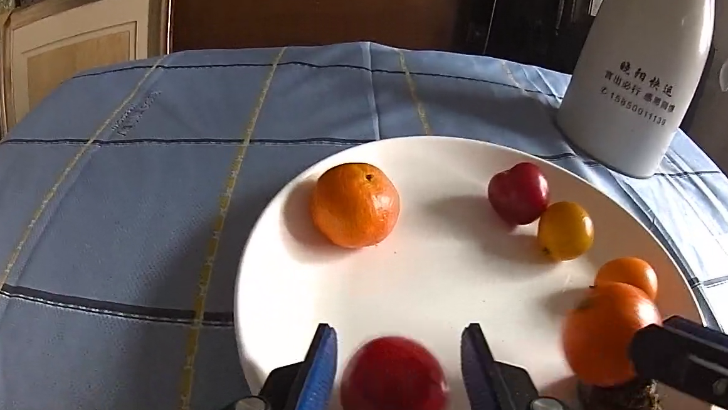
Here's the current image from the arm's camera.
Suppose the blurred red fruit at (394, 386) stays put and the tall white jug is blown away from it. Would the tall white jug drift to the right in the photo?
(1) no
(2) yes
(2)

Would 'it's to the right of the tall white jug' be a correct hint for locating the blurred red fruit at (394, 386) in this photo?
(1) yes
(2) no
(2)

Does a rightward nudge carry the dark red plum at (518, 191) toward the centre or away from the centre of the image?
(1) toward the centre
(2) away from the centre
(2)

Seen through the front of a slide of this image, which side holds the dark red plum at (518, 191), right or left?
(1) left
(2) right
(2)

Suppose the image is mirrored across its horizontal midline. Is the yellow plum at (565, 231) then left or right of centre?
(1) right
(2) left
(1)

